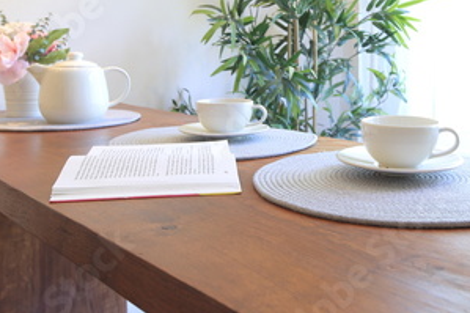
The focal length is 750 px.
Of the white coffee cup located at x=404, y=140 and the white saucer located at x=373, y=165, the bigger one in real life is the white saucer.
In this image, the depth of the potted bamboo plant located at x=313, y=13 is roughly 238.8 centimeters.
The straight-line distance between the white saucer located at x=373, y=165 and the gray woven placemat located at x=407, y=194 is 8.3 centimeters.
